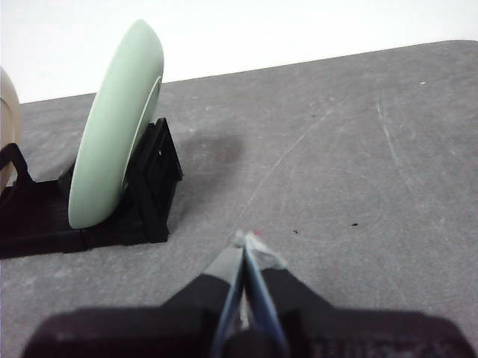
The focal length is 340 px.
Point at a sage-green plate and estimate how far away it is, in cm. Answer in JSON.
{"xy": [122, 112], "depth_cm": 23.9}
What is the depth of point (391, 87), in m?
0.54
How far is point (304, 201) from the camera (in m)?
0.34
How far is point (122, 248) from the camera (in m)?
0.32
